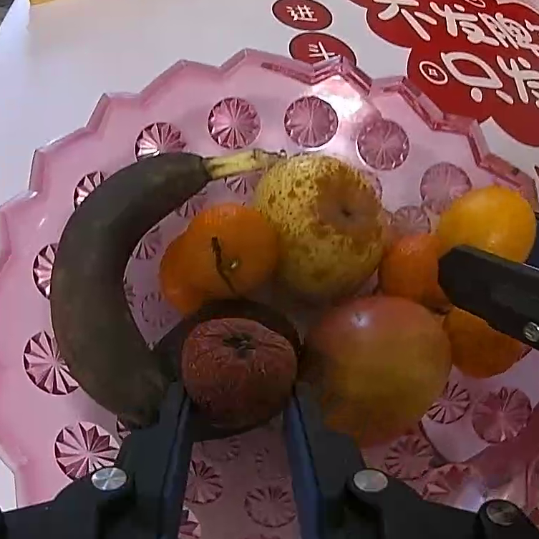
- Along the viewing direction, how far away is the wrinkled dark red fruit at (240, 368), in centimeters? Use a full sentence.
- From where the picture was taken, the wrinkled dark red fruit at (240, 368) is about 11.0 cm away.
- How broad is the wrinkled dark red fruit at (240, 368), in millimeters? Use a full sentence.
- Side to side, the width of the wrinkled dark red fruit at (240, 368) is about 30 mm.
